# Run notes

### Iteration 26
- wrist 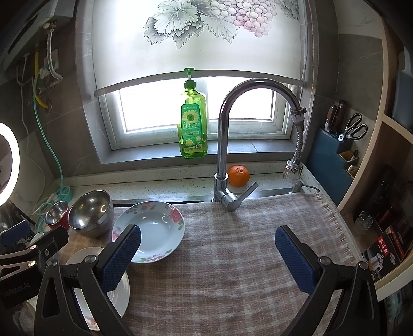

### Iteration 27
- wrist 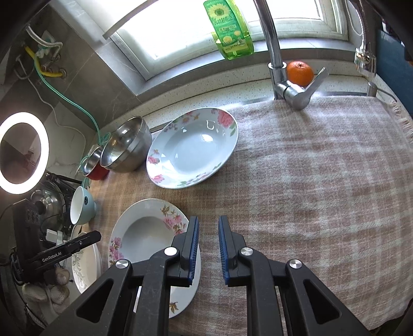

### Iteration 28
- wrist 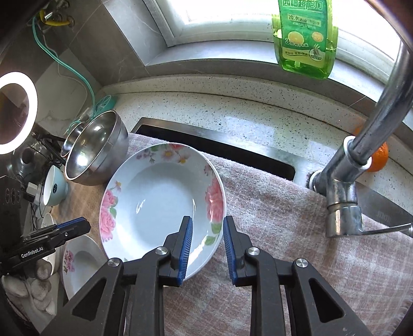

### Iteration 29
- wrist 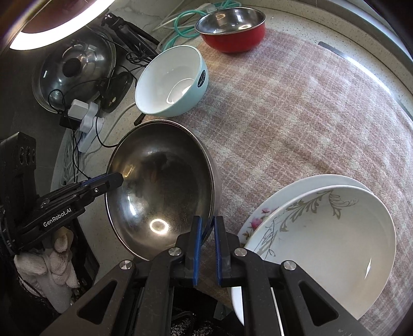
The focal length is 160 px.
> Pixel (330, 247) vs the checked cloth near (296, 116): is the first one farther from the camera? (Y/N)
N
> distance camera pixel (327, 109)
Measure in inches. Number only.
5.6
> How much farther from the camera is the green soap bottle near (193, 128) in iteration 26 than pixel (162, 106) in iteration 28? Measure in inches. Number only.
4.1
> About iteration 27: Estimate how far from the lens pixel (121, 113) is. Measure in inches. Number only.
21.2
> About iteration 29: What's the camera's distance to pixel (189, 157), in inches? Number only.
6.1
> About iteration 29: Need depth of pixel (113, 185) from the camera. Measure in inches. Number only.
6.5
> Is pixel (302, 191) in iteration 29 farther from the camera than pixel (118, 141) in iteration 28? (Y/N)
N
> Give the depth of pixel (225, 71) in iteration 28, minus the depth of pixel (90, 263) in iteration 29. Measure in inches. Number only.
-3.4
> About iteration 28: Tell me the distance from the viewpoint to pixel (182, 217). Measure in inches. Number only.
7.5
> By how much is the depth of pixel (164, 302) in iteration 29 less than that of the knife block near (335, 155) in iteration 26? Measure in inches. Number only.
13.9
